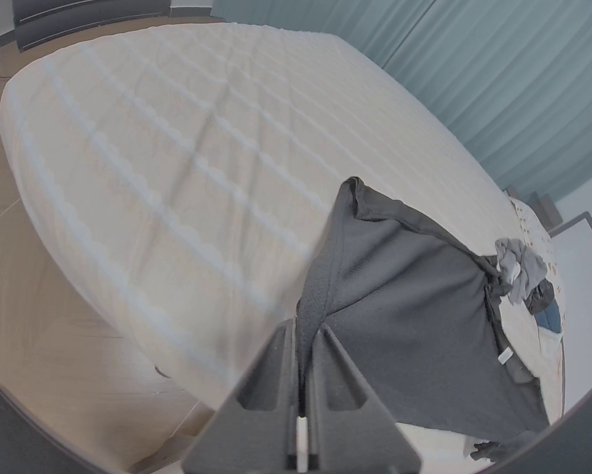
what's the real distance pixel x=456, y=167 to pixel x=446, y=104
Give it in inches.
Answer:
roughly 32.5 in
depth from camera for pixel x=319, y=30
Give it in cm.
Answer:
roughly 114.9 cm
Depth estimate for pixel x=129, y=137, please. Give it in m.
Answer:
roughly 0.208 m
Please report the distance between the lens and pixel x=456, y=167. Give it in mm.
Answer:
roughly 696 mm
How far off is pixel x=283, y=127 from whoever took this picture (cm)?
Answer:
roughly 33.0 cm
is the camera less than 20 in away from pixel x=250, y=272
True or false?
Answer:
true
